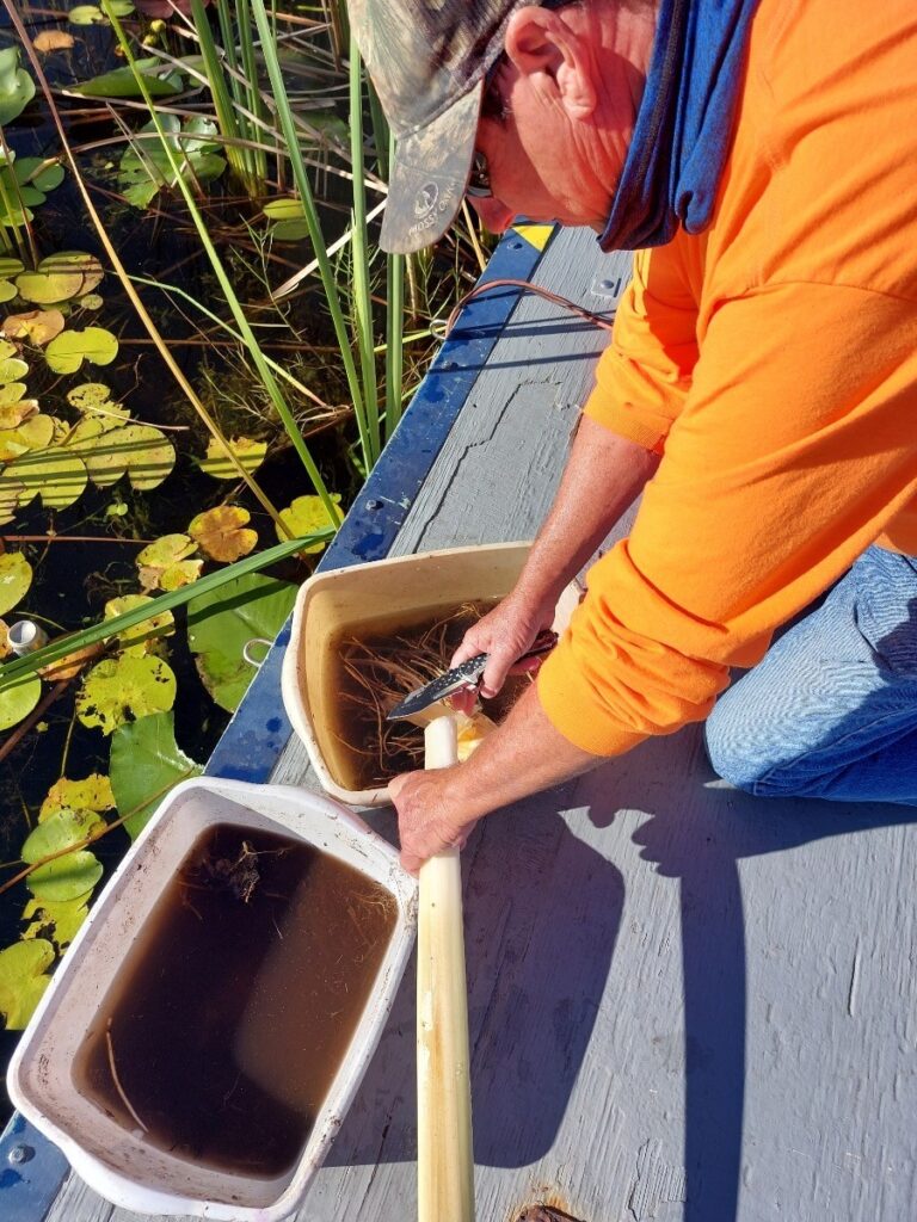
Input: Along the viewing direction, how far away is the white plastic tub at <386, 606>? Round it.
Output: 145 cm
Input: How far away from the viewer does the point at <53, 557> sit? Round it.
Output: 180 cm
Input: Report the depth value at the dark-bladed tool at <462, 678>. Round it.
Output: 133 cm
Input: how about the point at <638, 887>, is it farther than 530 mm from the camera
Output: yes
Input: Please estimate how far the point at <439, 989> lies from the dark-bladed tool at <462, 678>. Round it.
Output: 32 cm
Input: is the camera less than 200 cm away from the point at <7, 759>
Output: yes
